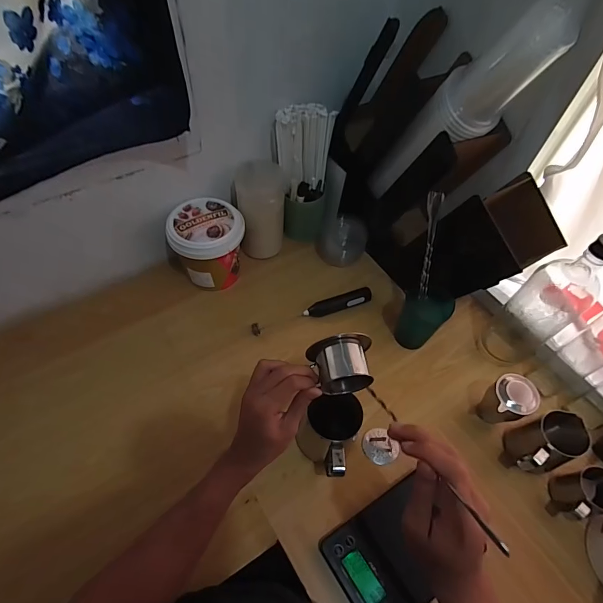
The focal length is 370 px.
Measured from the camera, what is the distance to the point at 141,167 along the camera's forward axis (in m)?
0.606

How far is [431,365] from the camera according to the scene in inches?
25.75

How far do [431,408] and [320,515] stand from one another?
25.3 cm

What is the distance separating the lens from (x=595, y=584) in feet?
1.522

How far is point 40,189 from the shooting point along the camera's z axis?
54.0 centimetres

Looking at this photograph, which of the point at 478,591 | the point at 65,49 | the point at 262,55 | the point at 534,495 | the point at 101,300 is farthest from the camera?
the point at 101,300

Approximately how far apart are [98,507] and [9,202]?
45.4 cm

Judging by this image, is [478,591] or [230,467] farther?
[230,467]

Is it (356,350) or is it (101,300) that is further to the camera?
(101,300)

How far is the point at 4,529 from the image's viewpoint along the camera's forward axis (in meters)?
0.477

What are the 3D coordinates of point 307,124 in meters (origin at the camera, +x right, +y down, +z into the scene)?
(0.008, -0.301, 0.677)

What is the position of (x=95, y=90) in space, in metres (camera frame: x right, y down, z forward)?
(-0.268, -0.268, 0.506)

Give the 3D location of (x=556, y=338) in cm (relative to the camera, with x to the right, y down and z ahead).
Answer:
(44.5, 7.1, 64.7)

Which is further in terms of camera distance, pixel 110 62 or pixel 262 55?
pixel 262 55

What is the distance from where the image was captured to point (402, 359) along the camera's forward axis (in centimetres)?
66.0

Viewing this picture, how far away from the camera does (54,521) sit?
0.494 m

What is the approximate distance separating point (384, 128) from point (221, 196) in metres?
0.313

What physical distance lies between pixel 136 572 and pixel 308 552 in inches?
9.23

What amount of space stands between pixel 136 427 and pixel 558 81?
0.766 metres

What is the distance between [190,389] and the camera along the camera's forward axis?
23.47 inches

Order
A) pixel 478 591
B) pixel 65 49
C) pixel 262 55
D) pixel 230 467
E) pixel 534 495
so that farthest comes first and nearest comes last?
1. pixel 262 55
2. pixel 534 495
3. pixel 65 49
4. pixel 230 467
5. pixel 478 591

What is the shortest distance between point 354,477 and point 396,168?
1.659 feet

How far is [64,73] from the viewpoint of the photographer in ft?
1.567
